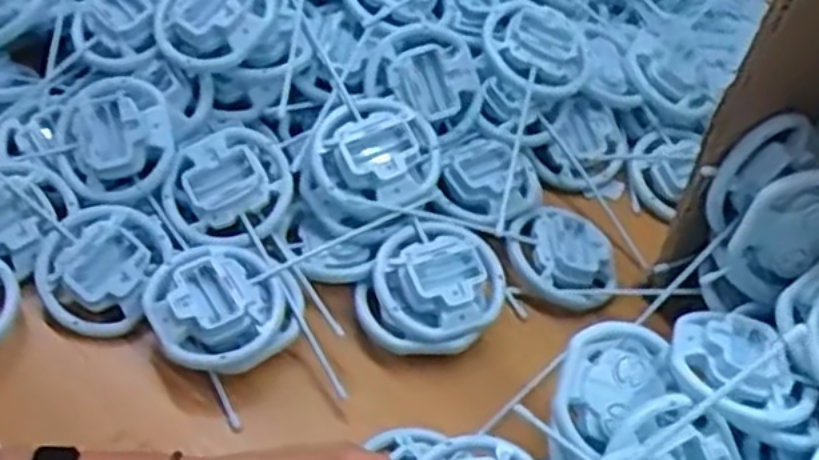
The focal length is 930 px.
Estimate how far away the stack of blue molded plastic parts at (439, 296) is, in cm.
76.2
